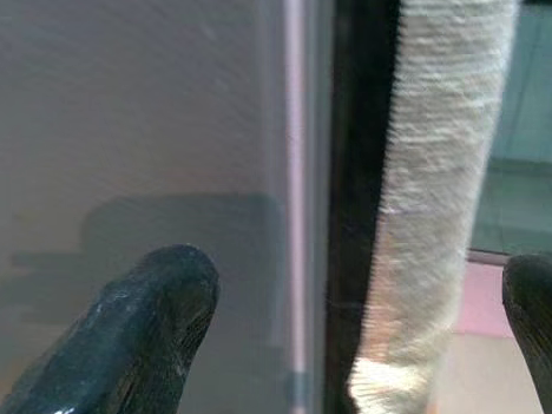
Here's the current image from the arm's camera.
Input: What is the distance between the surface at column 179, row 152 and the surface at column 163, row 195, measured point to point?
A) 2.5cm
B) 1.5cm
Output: B) 1.5cm
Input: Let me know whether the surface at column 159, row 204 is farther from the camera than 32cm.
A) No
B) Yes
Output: A) No
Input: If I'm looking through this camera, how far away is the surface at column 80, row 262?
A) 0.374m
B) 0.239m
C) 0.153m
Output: C) 0.153m
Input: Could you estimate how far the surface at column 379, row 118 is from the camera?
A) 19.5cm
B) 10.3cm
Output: B) 10.3cm
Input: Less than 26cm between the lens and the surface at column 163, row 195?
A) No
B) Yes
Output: B) Yes
